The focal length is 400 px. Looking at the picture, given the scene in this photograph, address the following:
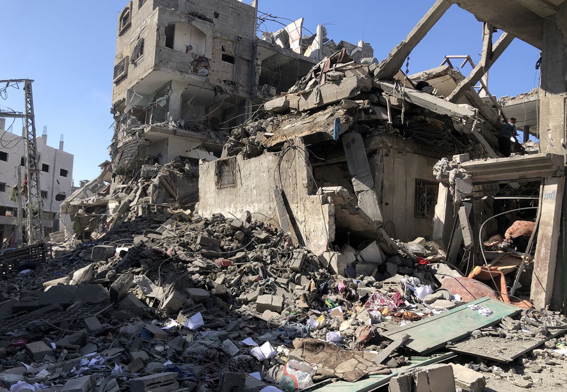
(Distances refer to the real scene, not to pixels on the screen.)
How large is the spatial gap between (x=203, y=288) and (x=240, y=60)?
62.1 ft

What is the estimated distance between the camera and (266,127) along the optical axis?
12180mm

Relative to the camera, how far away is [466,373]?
4.26 m

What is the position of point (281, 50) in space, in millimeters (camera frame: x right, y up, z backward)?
(-120, 8779, -24078)

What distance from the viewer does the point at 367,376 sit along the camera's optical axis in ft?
14.5

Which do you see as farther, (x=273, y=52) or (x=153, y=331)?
(x=273, y=52)

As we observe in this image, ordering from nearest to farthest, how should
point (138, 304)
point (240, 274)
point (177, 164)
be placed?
point (138, 304)
point (240, 274)
point (177, 164)

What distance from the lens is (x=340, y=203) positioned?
8477mm

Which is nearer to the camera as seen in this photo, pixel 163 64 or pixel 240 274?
pixel 240 274

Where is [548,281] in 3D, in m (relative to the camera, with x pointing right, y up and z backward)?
(4.55, -1.48, -6.87)

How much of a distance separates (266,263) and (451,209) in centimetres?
454

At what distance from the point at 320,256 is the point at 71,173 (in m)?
42.7

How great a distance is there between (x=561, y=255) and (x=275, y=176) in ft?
20.4

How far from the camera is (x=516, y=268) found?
310 inches

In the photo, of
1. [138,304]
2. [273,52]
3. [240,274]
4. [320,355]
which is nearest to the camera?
[320,355]

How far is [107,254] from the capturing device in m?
9.73

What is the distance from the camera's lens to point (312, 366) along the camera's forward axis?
185 inches

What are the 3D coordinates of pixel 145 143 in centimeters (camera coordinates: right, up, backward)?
(-787, 300, -2272)

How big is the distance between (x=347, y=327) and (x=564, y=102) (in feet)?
19.8

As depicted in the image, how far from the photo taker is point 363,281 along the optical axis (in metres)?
7.85

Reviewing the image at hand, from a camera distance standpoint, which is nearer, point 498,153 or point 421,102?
point 421,102

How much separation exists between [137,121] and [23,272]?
13.2m

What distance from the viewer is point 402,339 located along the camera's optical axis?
200 inches
